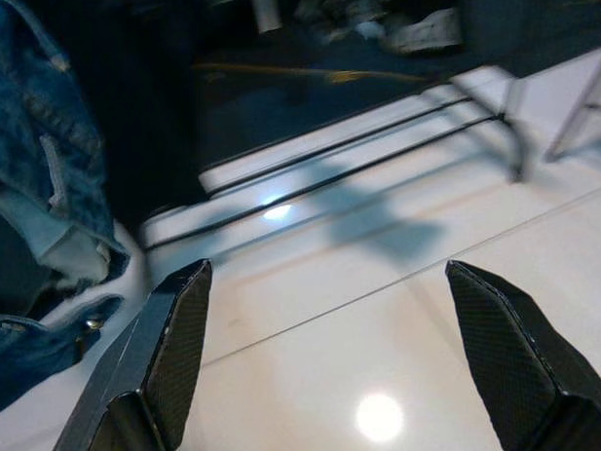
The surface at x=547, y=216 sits 87.7 cm from the camera.
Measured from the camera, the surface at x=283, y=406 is 78.6 cm away.
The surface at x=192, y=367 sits 9.1 cm from the camera.
